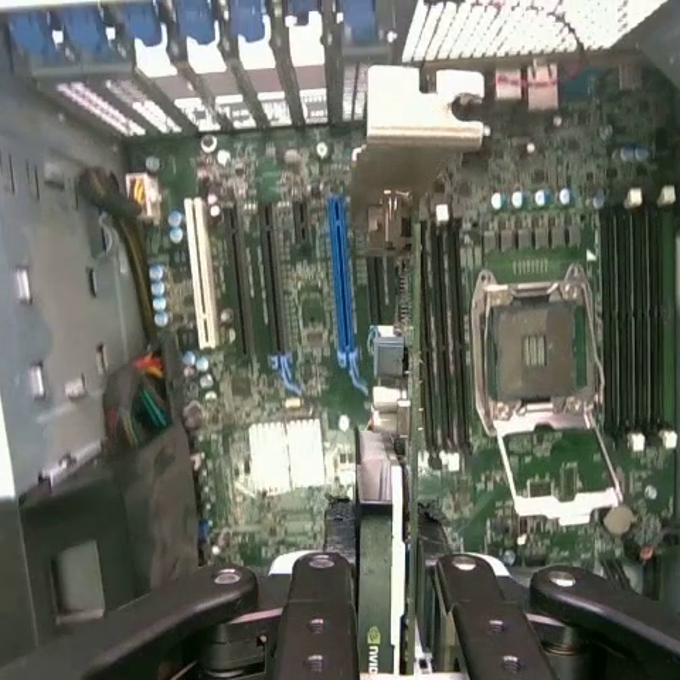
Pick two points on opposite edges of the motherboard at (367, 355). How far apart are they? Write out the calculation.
Actual span ≈ 30.7 cm
Opposite edges: (185, 385), (673, 305)
Apparent span = √((673 - 185)² + (385 - 305)²) = 495 px
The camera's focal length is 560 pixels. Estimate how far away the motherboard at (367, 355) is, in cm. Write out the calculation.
Depth = focal length · actual span / apparent span = 560 · 30.7 / 495 = 34.7 cm
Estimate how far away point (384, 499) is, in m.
0.14
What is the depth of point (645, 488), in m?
0.36
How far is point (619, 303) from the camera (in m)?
0.34
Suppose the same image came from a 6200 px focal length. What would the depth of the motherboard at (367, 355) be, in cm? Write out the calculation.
Depth = focal length · actual span / apparent span = 6200 · 30.7 / 495 = 384.5 cm
